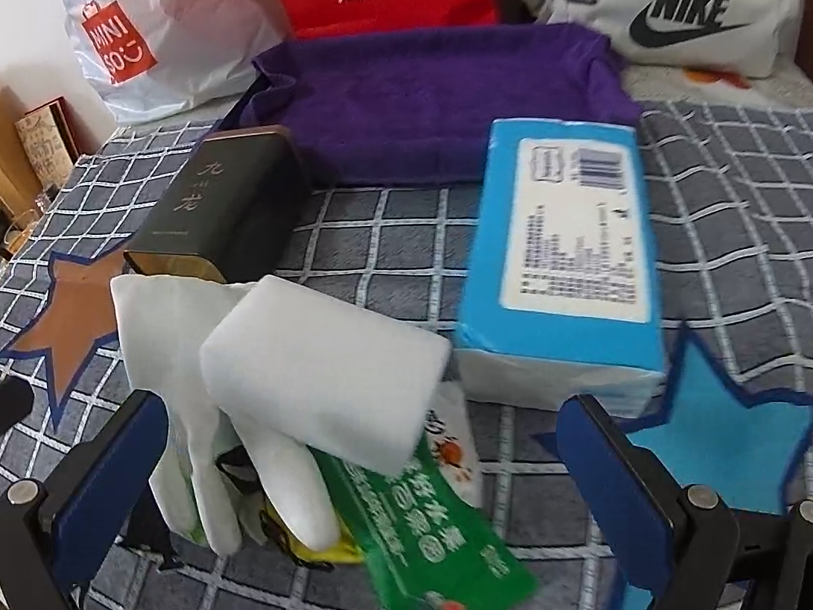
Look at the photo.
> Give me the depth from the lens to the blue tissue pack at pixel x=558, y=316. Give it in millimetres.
171 mm
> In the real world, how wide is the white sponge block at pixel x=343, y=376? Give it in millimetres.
54 mm
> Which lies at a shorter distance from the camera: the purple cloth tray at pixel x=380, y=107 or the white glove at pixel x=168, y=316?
The white glove
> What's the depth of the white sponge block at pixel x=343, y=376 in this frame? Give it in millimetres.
153 mm
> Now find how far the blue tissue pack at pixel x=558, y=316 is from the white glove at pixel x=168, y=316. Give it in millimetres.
160 mm
